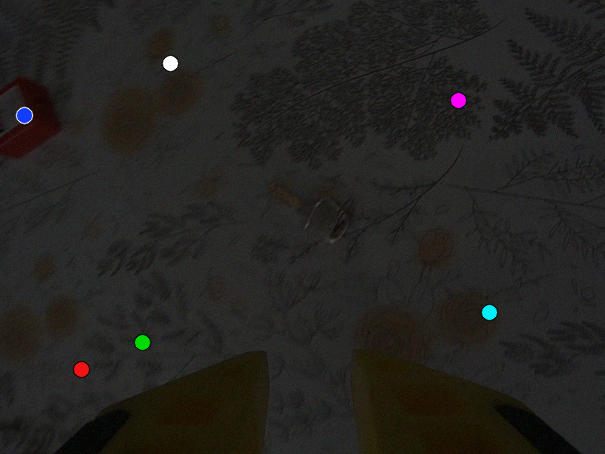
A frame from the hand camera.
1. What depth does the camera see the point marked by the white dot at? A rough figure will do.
roughly 0.25 m
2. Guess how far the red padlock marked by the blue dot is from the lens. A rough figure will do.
roughly 0.25 m
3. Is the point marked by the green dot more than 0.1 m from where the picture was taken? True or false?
true
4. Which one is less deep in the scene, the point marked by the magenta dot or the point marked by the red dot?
the point marked by the magenta dot
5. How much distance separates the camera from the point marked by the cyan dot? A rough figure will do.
roughly 0.19 m
